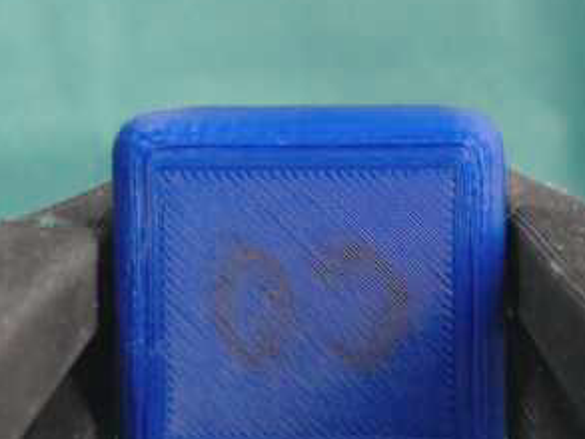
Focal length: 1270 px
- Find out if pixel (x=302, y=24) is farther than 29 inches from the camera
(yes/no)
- no
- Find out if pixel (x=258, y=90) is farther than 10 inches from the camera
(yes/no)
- yes
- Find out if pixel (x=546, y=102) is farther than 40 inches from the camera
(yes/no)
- no
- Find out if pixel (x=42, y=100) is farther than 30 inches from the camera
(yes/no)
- no
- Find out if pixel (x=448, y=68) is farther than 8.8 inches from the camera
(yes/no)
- yes
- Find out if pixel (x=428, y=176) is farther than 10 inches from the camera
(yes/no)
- no
